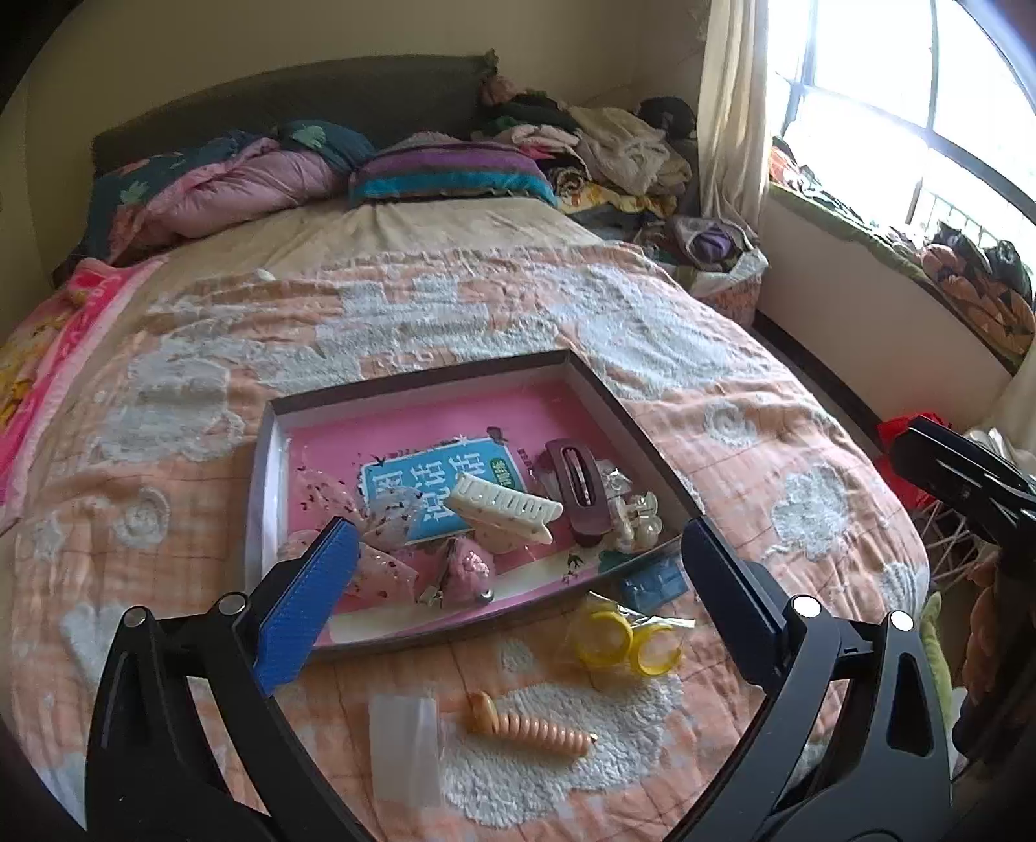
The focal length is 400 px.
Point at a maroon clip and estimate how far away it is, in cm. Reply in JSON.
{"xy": [576, 479], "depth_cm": 28.7}
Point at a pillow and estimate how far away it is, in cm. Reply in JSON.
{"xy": [447, 171], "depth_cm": 97.7}
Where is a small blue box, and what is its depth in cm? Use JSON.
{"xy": [654, 583], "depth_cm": 23.2}
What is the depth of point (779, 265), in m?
1.40
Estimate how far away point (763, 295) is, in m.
1.54
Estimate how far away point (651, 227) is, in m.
1.51
